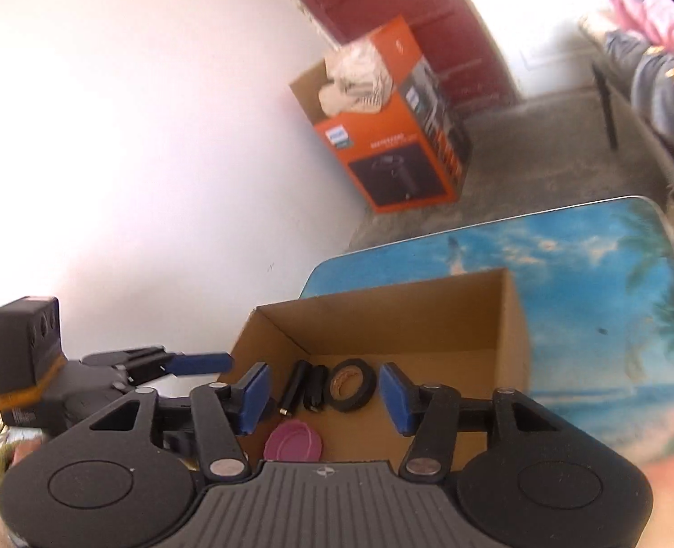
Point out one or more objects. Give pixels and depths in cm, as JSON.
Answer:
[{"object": "tape roll", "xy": [351, 384], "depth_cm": 37.3}, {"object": "pink lid", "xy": [294, 442], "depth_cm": 34.8}, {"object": "orange product box", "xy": [396, 132], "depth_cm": 112.9}]

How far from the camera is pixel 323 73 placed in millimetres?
1256

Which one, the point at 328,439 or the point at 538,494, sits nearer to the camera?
the point at 538,494

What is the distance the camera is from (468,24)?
4.132 feet

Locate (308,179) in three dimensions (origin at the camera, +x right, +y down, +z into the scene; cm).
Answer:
(-11.5, -38.7, 134.2)

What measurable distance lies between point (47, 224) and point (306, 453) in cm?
82.2

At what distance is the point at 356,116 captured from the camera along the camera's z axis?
114.4 centimetres

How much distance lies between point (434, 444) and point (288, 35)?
1.81 metres

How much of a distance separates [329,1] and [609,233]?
184.6 cm

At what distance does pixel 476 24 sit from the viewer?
1239 mm

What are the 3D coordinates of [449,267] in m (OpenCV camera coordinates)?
(0.147, -0.009, 0.424)

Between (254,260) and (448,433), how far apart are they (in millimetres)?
1086

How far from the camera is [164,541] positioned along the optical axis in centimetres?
3.2

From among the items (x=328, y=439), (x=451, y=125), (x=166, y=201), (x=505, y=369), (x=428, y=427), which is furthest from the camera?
(x=451, y=125)

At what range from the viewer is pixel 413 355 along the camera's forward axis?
0.36 metres

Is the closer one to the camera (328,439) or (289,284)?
(328,439)

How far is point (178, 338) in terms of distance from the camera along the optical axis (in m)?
0.87

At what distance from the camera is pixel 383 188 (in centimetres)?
139.8
